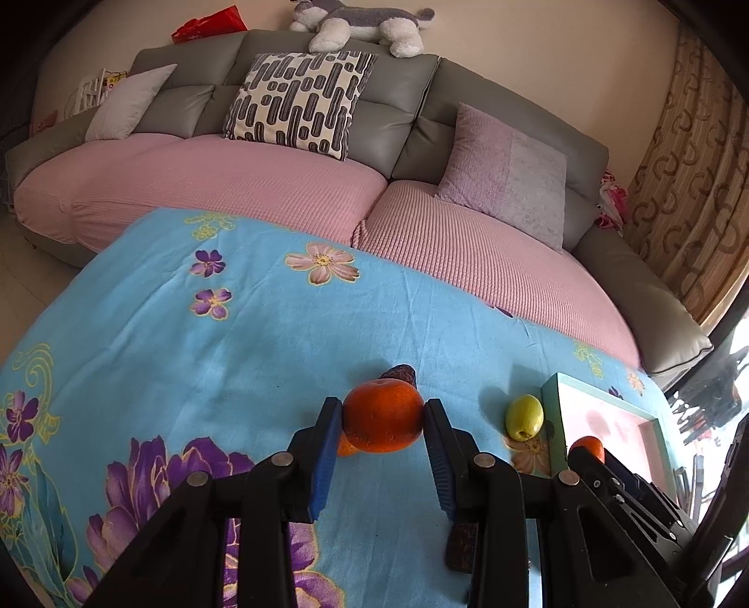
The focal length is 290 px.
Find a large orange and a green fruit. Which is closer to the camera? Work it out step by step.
Large orange: pixel (383, 412), depth ≈ 11.3 cm
Green fruit: pixel (524, 416), depth ≈ 23.6 cm
Compare the depths: 11.3 < 23.6
Answer: large orange
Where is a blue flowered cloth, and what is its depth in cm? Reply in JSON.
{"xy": [206, 336], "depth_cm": 21.6}
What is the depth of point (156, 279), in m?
0.230
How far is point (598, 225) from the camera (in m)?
0.823
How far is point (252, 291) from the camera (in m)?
0.266
